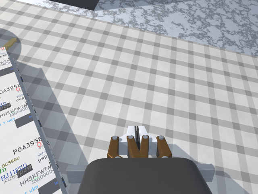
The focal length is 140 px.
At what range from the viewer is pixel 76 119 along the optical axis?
0.178 metres

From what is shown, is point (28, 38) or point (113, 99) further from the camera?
point (28, 38)

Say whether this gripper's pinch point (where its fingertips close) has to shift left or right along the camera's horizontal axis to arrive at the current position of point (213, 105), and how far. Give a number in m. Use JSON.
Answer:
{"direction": "right", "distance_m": 0.114}

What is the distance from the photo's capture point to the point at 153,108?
0.648 feet

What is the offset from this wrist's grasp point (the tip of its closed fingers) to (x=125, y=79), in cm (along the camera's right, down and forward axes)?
(-1.3, -6.5, 5.1)

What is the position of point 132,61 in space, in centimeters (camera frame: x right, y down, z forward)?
(0.5, -5.7, 23.3)

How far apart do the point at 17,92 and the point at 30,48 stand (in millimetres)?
95

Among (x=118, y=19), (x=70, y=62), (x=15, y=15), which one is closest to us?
(x=70, y=62)

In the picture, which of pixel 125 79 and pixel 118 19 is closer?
pixel 125 79

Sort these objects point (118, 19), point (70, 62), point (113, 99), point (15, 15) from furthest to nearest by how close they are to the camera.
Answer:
point (118, 19)
point (15, 15)
point (70, 62)
point (113, 99)

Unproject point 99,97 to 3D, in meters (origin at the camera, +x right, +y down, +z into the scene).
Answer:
(-0.040, 0.001, 0.196)

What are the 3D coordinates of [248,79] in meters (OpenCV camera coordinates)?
(0.201, -0.029, 0.244)

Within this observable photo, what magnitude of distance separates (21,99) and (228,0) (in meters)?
2.487

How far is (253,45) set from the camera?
1452 millimetres

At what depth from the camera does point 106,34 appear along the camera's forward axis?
0.842ft

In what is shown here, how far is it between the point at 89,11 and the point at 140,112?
1532 mm

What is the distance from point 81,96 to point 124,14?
4.920ft

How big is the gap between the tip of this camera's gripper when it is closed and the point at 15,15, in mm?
288

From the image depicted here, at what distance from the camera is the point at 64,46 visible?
9.10 inches

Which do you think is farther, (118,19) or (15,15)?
(118,19)

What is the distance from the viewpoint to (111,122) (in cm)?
18.1

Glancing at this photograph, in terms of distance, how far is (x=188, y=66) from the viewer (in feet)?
0.796

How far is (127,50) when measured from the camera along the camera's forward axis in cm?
24.4

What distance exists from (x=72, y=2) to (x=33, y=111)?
157.4cm

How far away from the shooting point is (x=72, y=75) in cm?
20.8

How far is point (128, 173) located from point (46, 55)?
212 millimetres
